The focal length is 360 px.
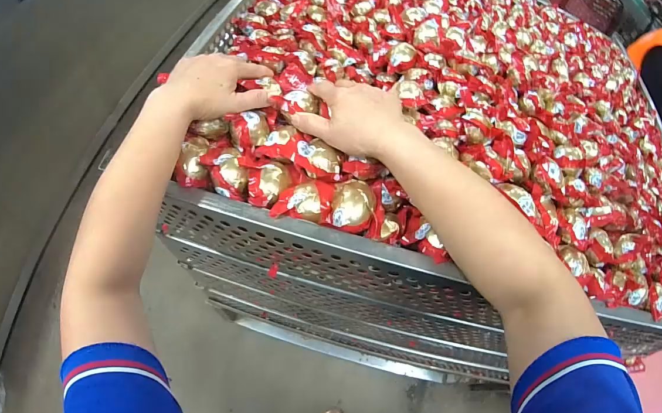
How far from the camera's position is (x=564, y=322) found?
227 millimetres

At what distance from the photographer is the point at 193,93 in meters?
0.34

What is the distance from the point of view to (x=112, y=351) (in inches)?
8.57

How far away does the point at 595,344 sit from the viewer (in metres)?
0.19

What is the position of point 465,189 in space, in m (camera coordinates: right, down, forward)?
(0.115, -0.014, 0.296)

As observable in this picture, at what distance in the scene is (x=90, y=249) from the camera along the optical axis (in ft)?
0.84

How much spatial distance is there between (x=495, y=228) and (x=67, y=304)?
366 mm

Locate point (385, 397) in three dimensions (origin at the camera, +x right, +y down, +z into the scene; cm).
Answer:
(23.4, 77.9, 132.2)

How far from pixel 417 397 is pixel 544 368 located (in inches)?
52.73

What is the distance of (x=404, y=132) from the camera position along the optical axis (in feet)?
1.11

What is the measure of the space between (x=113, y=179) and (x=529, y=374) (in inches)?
14.71

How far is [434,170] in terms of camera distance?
31.0 centimetres

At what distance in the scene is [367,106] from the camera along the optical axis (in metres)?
0.36

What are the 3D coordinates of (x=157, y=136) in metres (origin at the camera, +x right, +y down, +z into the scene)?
(-0.161, -0.066, 0.305)

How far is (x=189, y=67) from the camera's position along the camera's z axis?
358 mm
